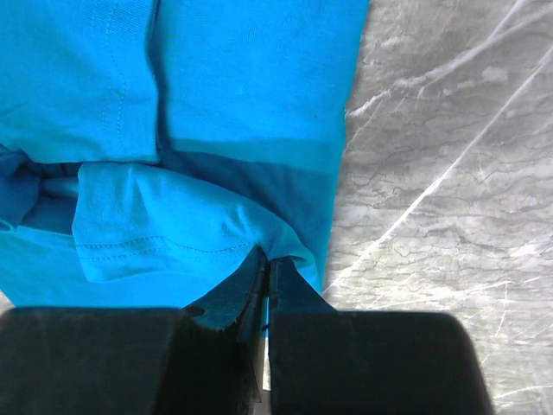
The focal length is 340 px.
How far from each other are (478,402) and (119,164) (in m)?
0.15

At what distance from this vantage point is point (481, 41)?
0.11 metres

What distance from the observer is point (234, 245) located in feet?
0.50

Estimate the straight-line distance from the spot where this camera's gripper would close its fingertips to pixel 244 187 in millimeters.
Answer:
32

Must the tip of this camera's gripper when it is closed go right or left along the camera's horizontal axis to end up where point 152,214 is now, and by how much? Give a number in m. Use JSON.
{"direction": "left", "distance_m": 0.054}

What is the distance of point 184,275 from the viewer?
189 millimetres

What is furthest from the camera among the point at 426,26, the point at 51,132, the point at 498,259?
the point at 498,259

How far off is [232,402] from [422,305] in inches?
7.85

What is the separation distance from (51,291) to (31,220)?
0.290 ft

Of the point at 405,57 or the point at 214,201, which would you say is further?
the point at 214,201

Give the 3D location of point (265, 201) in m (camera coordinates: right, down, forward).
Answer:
(-0.008, -0.002, 0.163)

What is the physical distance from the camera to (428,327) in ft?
0.11

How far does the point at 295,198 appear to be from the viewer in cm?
16.2

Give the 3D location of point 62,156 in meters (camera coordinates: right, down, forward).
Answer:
(-0.097, -0.022, 0.148)

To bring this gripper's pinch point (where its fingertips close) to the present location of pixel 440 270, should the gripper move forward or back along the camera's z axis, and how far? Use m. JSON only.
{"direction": "forward", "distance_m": 0.052}

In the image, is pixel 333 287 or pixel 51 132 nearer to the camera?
pixel 51 132

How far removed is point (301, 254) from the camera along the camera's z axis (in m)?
0.15

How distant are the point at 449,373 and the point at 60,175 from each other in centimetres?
18.7

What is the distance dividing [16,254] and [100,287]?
5.1 cm

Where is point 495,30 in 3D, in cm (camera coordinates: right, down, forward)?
(7.0, -5.8, 11.1)

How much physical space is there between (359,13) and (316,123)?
42 millimetres

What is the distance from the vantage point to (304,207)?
16.5cm

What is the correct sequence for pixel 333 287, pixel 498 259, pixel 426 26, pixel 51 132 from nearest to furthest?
pixel 426 26 < pixel 51 132 < pixel 498 259 < pixel 333 287

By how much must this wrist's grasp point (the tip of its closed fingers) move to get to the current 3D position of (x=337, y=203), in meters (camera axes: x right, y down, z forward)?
(0.033, -0.020, 0.026)

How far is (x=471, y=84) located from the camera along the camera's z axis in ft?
0.41

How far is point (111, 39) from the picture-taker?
11.7 centimetres

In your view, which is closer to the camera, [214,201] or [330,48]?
[330,48]
